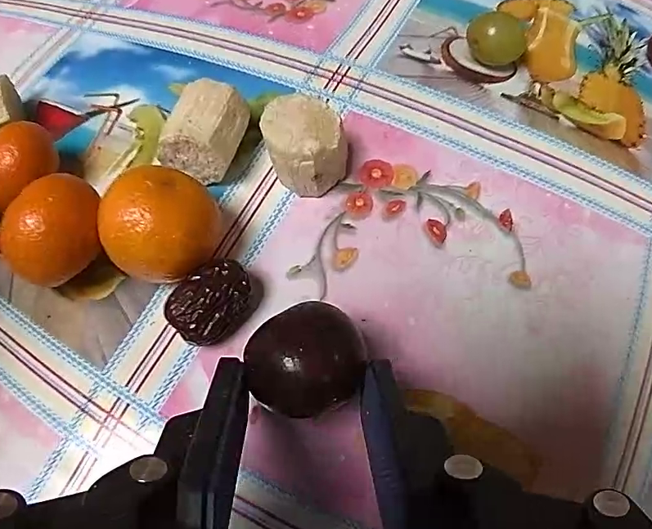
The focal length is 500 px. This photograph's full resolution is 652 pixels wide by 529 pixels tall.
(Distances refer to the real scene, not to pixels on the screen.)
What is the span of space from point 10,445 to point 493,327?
0.158 metres

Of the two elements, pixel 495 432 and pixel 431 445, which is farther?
pixel 495 432

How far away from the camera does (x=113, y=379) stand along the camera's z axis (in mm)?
142

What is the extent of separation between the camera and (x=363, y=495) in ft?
0.418

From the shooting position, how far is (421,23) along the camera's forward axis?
0.209 metres

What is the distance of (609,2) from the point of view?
219 millimetres

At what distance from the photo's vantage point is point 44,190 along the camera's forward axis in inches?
5.28

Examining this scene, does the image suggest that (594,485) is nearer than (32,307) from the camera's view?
Yes

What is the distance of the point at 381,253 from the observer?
16.0 centimetres

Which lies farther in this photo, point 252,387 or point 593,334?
point 593,334

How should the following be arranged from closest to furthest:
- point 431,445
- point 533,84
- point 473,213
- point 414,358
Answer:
1. point 431,445
2. point 414,358
3. point 473,213
4. point 533,84

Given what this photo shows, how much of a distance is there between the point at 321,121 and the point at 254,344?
75mm

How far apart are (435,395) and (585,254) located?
7.2cm

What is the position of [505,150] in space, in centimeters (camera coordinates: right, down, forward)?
(6.7, -4.2, 17.7)

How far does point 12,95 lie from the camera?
7.03 inches

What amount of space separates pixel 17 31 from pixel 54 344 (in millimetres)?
195

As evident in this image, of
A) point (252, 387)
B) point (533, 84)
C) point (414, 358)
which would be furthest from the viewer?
point (533, 84)

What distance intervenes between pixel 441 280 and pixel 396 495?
0.088m

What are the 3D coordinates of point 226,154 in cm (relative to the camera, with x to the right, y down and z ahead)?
(-3.3, -3.7, 16.2)

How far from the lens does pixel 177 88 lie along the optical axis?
193 mm

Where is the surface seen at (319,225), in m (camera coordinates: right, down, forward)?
(-0.002, -0.013, 0.165)

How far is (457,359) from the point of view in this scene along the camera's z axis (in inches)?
5.68

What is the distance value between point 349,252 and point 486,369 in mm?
56
